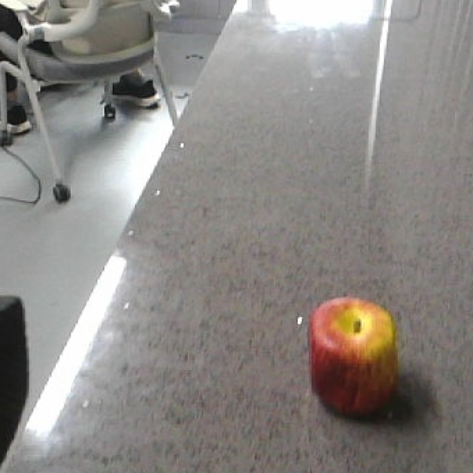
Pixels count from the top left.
More than 2 centimeters wide: is that true of the apple near (352, 330)?
Answer: Yes
Please tell me the depth of the apple near (352, 330) as seen from the camera. Round it. Reply in plain English.
Answer: It's about 49 centimeters away.
